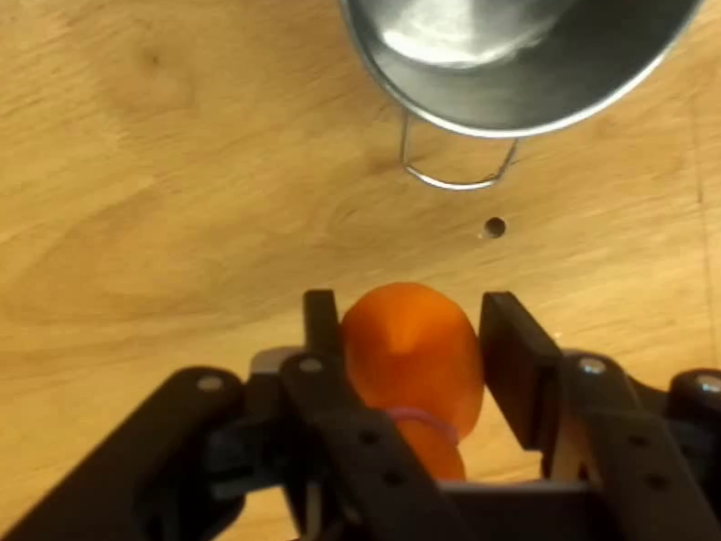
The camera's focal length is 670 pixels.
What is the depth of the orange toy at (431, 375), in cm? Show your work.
Actual span ≈ 3.9 cm
Edge pixels: (360, 297), (475, 424)
Span in pixels = √((475 - 360)² + (424 - 297)²) = 171 px
Depth = focal length × actual span / span in pixels = 670 × 3.9 / 171 = 15.3 cm
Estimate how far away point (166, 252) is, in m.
0.28
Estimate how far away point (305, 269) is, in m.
0.29
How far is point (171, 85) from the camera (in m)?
0.25
